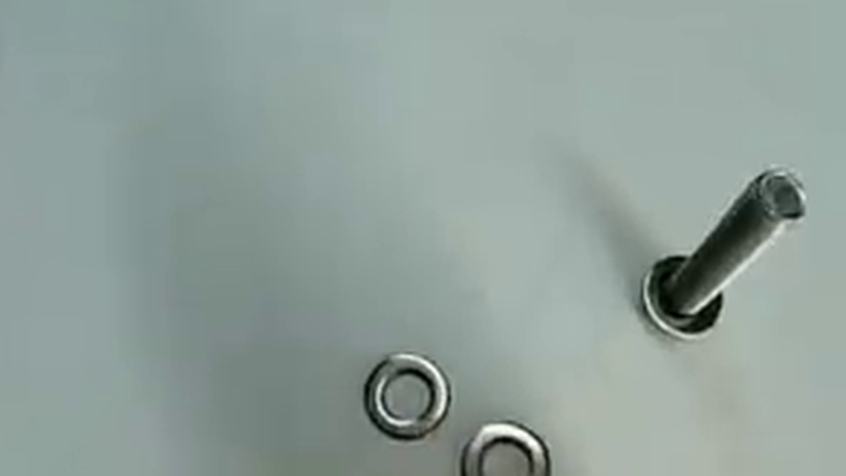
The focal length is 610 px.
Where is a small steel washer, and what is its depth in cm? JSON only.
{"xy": [408, 428], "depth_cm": 13.5}
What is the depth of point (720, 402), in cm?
13.5
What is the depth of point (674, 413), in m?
0.135
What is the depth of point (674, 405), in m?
0.135
